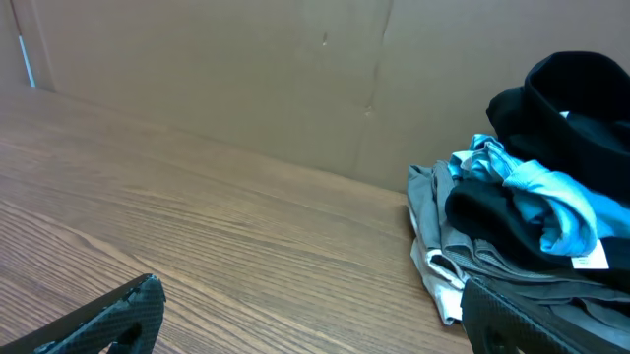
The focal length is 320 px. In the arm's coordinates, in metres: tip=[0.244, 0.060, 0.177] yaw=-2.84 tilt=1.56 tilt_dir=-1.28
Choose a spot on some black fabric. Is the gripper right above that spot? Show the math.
Black fabric: at (576, 83)
Where the gripper would land: below the image
Offset right in the image ≈ 0.270 m
Offset up in the image ≈ 0.273 m
Image right, in the arm's axes = (cos(yaw), sin(yaw)) = (cos(-2.84), sin(-2.84)) = (-0.955, -0.297)
Image up, in the arm's axes = (-sin(yaw), cos(yaw)) = (0.297, -0.955)
Move = offset right × image right + offset up × image up = 0.270 × (-0.955, -0.297) + 0.273 × (0.297, -0.955) = (-0.177, -0.341) m
Goal = tip + move = (0.244, 0.060) + (-0.177, -0.341) = (0.067, -0.281) m
Length of the move = √((-0.177)² + (-0.341)²) = 0.384 m
Lined up (within 0.02 m)? 0.384 ≥ 0.02, so no
